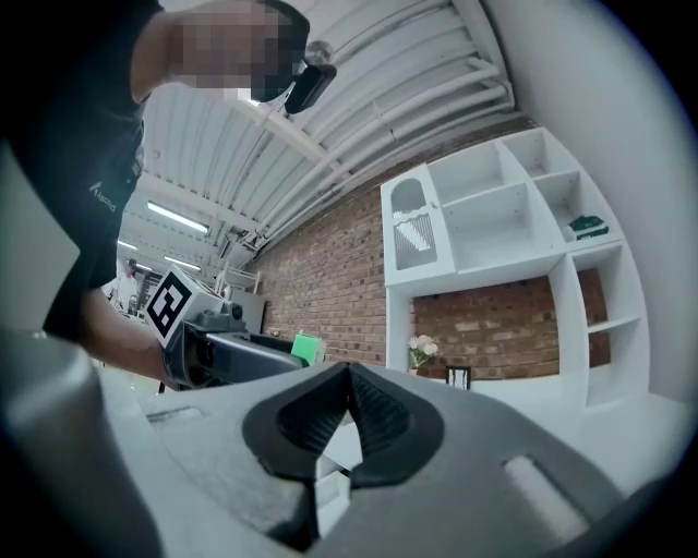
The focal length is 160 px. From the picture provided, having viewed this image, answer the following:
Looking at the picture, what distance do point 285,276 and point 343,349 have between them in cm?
145.0

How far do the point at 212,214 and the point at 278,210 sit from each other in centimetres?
160.4

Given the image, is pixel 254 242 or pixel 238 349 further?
pixel 254 242

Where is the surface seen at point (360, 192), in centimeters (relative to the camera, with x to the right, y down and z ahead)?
(11.6, -93.1, 166.9)

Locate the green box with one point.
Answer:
(308, 346)

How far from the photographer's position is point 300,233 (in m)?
2.32

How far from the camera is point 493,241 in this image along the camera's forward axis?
2.217ft

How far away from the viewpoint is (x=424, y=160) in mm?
1213

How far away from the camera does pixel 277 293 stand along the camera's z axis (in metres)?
2.26

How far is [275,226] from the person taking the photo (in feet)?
7.79

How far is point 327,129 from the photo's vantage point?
140.2 cm

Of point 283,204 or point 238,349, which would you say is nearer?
point 238,349

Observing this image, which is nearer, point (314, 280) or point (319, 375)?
point (319, 375)

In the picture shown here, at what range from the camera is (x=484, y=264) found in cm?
68.6

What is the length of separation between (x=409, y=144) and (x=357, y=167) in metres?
0.58

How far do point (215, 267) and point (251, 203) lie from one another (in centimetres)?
390.0

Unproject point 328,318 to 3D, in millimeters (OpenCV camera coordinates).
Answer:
(-186, 364, 1427)

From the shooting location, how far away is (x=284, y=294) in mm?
2105
